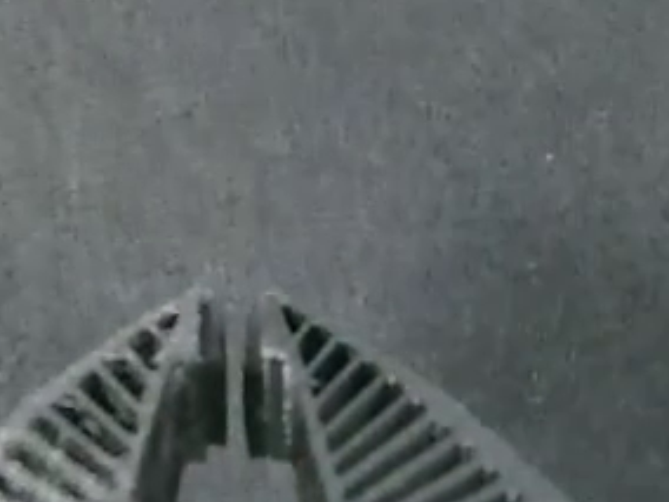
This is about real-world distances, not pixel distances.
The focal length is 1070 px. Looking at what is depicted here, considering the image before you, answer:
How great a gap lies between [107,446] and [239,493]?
72mm

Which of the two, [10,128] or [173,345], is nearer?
[173,345]

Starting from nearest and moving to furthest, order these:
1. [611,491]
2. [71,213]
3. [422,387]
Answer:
[422,387] → [611,491] → [71,213]

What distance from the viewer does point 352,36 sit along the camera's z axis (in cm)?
19.2

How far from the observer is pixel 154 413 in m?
0.106

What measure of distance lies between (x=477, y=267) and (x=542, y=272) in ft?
0.035

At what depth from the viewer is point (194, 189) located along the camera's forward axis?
7.46 inches

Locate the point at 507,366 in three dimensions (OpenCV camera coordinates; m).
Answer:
(0.027, 0.018, 0.171)

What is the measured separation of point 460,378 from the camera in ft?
0.564

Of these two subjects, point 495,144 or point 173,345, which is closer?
point 173,345

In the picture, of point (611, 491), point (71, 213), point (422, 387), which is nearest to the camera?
point (422, 387)

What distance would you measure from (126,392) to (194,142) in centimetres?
8.9

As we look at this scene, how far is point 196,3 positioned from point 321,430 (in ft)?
0.385

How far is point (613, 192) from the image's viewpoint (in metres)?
0.176

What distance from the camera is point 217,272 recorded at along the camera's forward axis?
184 mm

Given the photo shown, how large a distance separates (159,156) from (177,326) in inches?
3.02

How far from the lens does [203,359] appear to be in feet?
0.386

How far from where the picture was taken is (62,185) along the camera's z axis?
0.195m

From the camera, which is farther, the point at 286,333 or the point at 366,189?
the point at 366,189

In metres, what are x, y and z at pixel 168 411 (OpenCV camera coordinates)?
(-0.017, 0.016, 0.110)

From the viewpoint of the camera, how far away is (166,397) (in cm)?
11.0

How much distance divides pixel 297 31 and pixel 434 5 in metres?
0.025

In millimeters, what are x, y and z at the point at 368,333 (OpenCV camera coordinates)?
(6, 13, 177)
